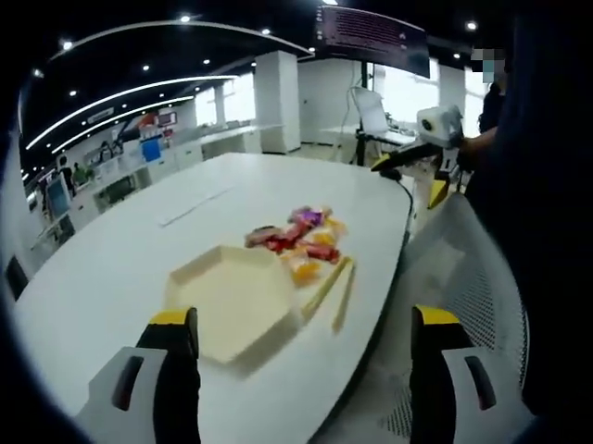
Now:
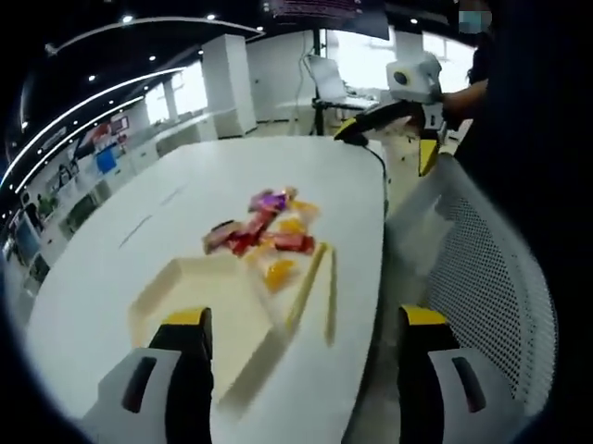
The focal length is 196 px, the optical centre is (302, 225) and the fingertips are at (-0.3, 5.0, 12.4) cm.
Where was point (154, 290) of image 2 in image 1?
[194, 267]
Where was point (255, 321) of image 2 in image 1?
[277, 305]
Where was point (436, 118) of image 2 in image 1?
[451, 162]
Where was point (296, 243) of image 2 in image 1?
[325, 253]
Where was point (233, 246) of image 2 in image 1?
[272, 246]
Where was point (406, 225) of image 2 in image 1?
[416, 254]
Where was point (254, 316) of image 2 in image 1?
[278, 302]
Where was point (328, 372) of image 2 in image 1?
[329, 356]
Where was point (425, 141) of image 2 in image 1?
[437, 181]
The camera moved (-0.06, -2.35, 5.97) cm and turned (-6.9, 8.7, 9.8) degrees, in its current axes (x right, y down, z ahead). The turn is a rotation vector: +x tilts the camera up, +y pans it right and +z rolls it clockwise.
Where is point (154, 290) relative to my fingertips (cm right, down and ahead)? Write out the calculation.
Match in image 1: (194, 267)
Lens distortion: too large to triangulate
Depth by eye ≈ 22.1 cm
Right of the camera ≈ -22.6 cm
Down from the camera ≈ 10.0 cm
From the fingertips = (right, down, depth) - fingertips = (-22.6, 10.0, 22.1) - (-0.3, 5.0, 12.4) = (-22.3, 5.0, 9.7) cm
Between the fingers? no
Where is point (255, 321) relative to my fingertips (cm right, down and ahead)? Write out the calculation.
Match in image 1: (277, 305)
Lens distortion: too large to triangulate
Depth by eye ≈ 20.5 cm
Right of the camera ≈ -5.6 cm
Down from the camera ≈ 11.3 cm
From the fingertips = (right, down, depth) - fingertips = (-5.6, 11.3, 20.5) - (-0.3, 5.0, 12.4) = (-5.3, 6.3, 8.1) cm
Between the fingers? no
